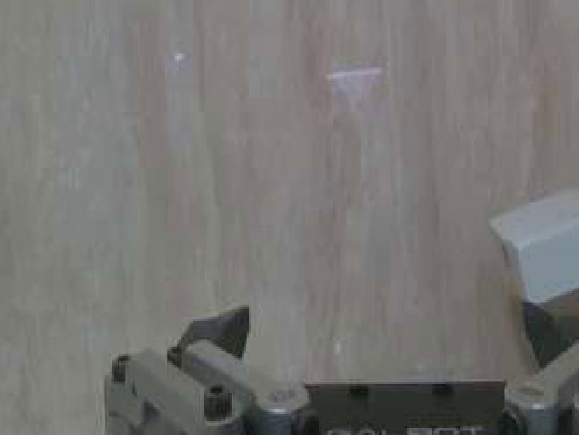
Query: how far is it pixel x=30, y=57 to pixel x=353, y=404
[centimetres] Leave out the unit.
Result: 45.5
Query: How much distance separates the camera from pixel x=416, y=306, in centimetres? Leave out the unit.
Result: 49.2
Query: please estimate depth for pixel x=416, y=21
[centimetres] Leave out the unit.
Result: 48.1
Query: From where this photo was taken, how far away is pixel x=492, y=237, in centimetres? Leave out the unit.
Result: 48.2
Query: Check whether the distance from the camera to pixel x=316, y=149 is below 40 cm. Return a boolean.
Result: false
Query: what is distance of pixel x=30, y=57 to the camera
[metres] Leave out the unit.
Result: 0.505
